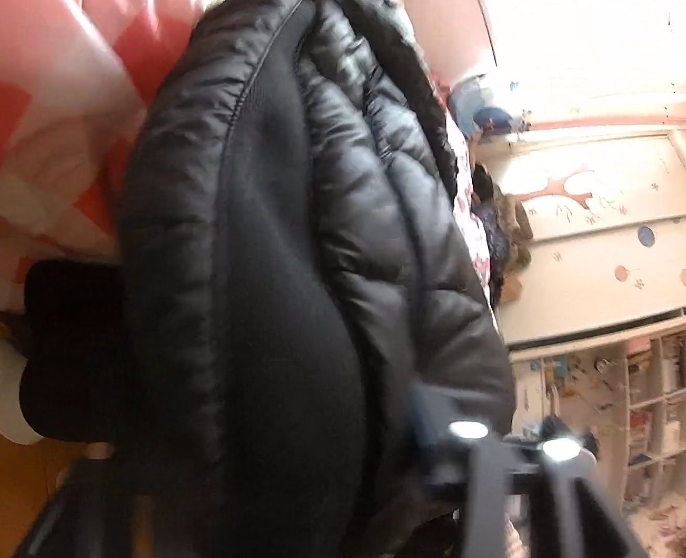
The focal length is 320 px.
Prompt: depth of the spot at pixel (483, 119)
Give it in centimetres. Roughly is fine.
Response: roughly 148 cm

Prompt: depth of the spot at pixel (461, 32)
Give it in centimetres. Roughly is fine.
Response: roughly 109 cm

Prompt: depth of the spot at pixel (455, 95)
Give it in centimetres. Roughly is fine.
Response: roughly 138 cm

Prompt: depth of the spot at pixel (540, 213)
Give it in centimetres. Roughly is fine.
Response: roughly 173 cm

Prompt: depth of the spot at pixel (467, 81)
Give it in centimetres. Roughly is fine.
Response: roughly 133 cm

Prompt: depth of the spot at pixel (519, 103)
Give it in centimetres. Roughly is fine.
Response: roughly 134 cm

